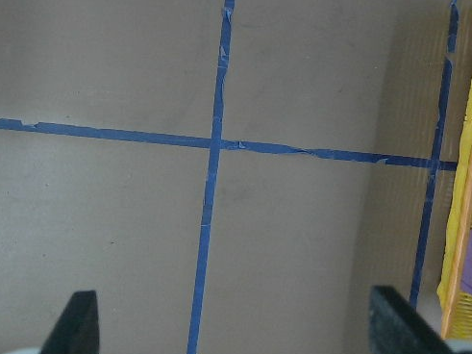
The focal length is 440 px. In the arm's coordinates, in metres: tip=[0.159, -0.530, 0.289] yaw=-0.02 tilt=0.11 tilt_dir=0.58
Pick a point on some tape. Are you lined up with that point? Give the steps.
Tape: pixel (193, 330)
Going straight down, the gripper lands at: (183, 187)
Gap right in the image ≈ 0.009 m
Gap up in the image ≈ -0.151 m
Image right, in the arm's axes = (cos(yaw), sin(yaw)) = (cos(-0.02), sin(-0.02)) = (1.000, -0.020)
Image up, in the arm's axes = (-sin(yaw), cos(yaw)) = (0.020, 1.000)
Move = gap right * image right + gap up * image up = 0.009 * (1.000, -0.020) + (-0.151) * (0.020, 1.000) = (0.006, -0.151) m
Goal = tip + move = (0.159, -0.530) + (0.006, -0.151) = (0.165, -0.681) m
Distance to move = sqrt(0.006^2 + (-0.151)^2) = 0.151 m
Lined up (within 0.02 m)? 0.151 >= 0.02, so no
